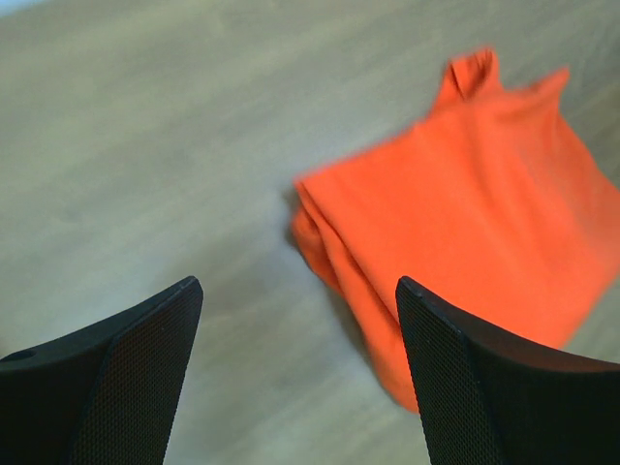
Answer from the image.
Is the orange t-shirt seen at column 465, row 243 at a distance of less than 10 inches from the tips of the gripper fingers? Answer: yes
